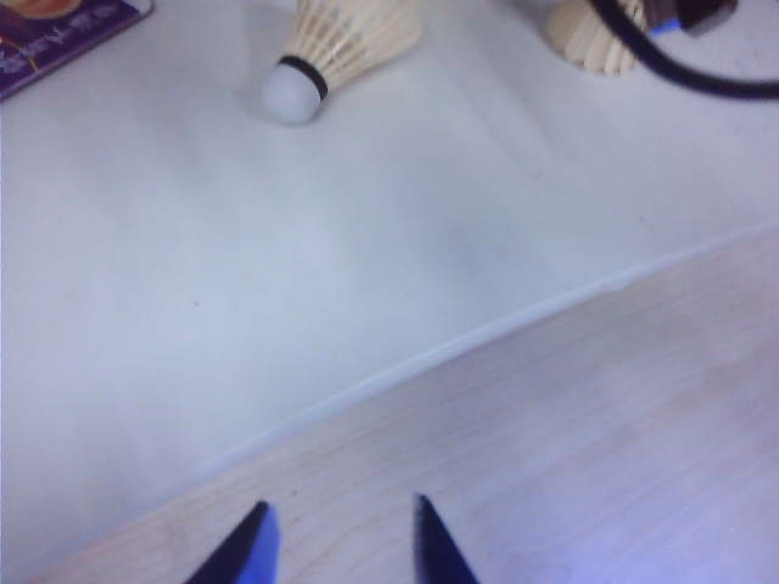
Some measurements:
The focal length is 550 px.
If the gripper moves 50 cm in the direction it points, is it still short of the purple card, or not? Write 1 for yes and 0 for no. 0
Distance the end effector must still advance to draw level with the shuttlecock at (342, 37)? Reply in plain English. That'd be 21.6 cm.
How far left or right should I steer the arm to line up with the purple card? Reply in plain English. 16.1 cm left or so.
how far is the shuttlecock at (342, 37) off the gripper centerline, left or right? Reply in plain English. 1.9 cm left, more or less.
Up or down from the gripper's aim in the wrist cam: how far to the purple card? Reply in plain English. 6.1 cm up relative to the gripper axis.
